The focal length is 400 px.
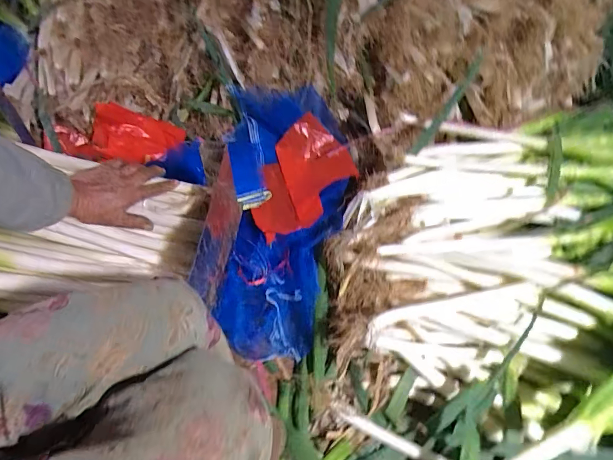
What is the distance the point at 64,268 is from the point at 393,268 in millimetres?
537

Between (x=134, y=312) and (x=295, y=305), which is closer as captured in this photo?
(x=134, y=312)

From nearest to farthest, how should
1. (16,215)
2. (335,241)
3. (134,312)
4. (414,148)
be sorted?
(134,312) < (16,215) < (335,241) < (414,148)

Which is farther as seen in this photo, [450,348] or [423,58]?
[423,58]

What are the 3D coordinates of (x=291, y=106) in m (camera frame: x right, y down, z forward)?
(-0.034, -0.280, 0.904)

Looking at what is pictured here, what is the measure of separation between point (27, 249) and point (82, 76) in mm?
600

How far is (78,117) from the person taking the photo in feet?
3.295

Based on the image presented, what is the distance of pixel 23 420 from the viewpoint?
1.108ft

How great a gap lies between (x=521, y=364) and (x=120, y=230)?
26.94 inches

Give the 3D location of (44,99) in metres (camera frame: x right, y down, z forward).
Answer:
(-0.662, -0.329, 1.004)

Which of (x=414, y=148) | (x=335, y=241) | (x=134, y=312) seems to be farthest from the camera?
(x=414, y=148)

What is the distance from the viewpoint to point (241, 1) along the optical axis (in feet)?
2.838

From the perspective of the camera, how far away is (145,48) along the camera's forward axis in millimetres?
935

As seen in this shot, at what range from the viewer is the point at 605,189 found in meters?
0.741

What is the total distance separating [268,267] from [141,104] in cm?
55.6

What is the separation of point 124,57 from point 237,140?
0.327m

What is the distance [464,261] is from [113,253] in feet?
1.936

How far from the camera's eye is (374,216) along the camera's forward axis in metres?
0.787

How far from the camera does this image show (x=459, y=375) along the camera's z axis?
2.257ft

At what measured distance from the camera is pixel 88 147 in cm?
102.0

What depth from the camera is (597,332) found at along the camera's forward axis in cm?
65.5

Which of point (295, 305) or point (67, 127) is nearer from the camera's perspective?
point (295, 305)

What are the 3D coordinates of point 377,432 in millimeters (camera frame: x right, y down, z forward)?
(116, 333, 652)
